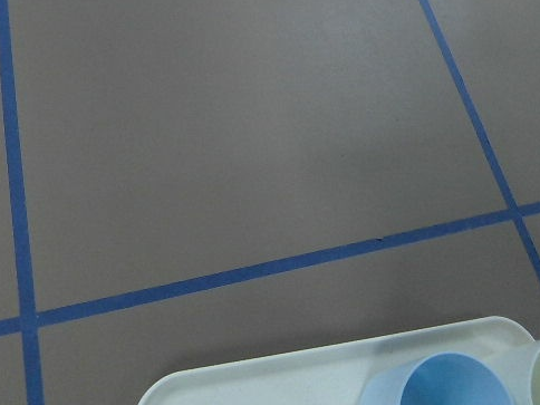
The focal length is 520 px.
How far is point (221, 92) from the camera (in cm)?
44.6
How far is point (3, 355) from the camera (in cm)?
33.6
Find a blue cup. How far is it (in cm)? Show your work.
Pixel: (443, 383)
Opposite edges: (368, 383), (501, 383)
Apparent size = 501 - 368 = 133 px
Real size ≈ 8.7 cm
Depth = focal length × real size / apparent size = 520 × 8.7 / 133 = 34.0 cm
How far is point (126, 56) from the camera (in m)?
0.441
